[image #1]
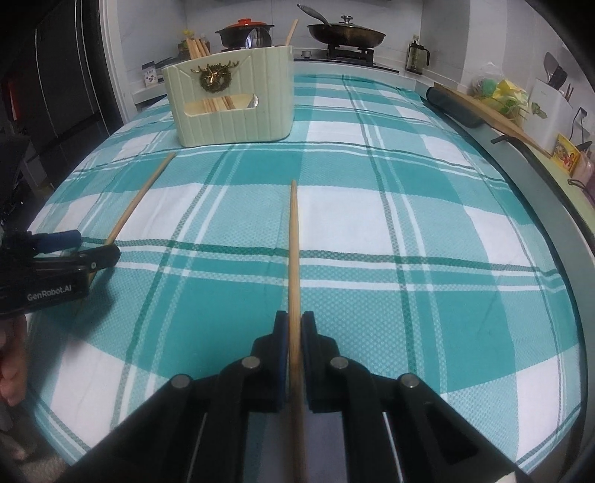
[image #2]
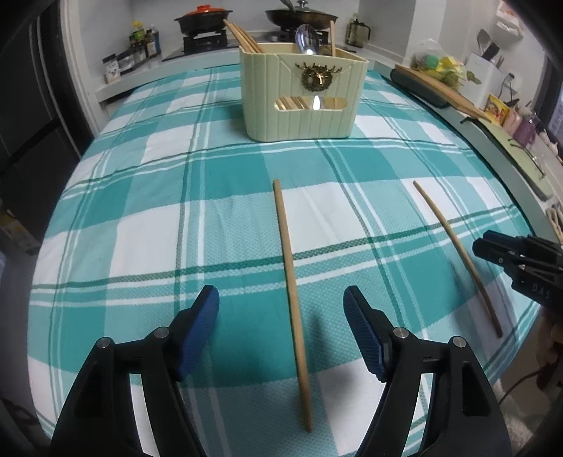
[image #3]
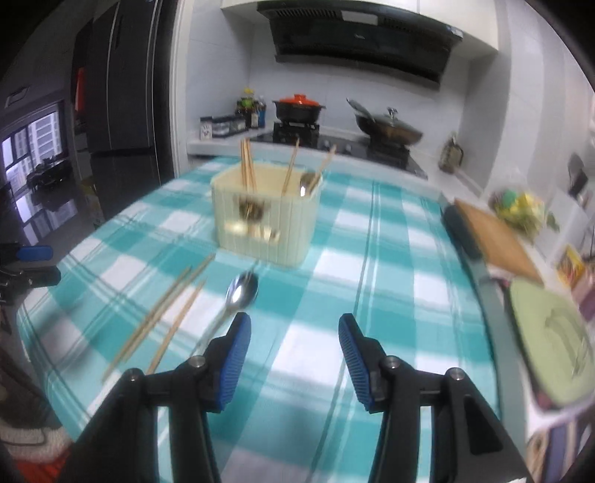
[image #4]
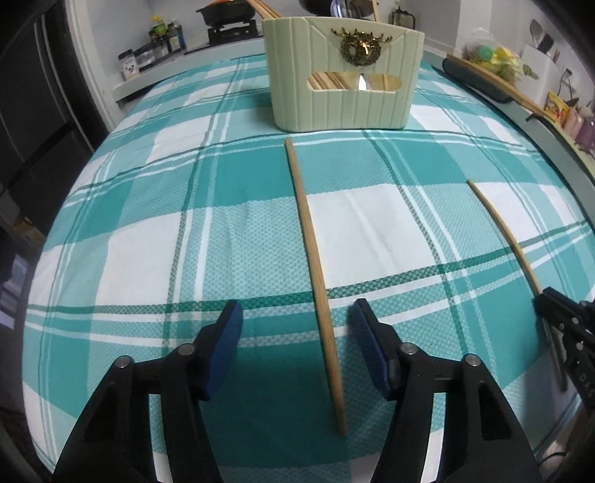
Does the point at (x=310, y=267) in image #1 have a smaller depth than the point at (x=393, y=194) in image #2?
yes
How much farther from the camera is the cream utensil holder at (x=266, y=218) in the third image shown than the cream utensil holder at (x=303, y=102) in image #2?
80 millimetres
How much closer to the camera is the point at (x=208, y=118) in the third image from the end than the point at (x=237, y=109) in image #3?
727 millimetres
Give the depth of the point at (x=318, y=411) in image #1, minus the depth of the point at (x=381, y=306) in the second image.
-92 millimetres
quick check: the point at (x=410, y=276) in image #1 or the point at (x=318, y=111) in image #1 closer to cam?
the point at (x=410, y=276) in image #1
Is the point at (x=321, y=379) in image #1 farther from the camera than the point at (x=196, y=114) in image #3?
no
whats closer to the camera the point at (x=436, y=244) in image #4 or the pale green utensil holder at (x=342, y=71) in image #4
the point at (x=436, y=244) in image #4
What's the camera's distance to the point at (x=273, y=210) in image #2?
207 millimetres
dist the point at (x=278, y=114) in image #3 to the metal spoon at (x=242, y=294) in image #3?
926 millimetres
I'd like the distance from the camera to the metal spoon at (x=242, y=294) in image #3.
296 millimetres
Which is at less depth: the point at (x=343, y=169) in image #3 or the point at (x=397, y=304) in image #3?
the point at (x=397, y=304) in image #3
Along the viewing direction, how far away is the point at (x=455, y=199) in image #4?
160 millimetres
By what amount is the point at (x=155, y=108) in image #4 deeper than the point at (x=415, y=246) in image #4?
193 millimetres
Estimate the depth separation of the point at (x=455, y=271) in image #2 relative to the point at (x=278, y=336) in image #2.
29 millimetres
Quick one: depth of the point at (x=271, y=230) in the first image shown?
168 millimetres
